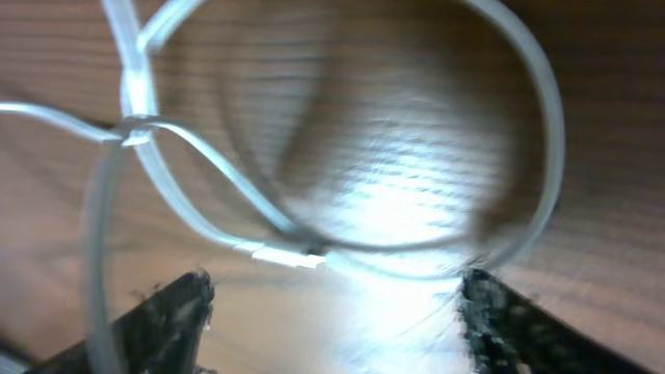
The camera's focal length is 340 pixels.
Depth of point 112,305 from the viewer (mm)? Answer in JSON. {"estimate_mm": 202}
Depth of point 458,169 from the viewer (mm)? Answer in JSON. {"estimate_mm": 93}
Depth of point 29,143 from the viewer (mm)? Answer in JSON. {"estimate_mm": 148}
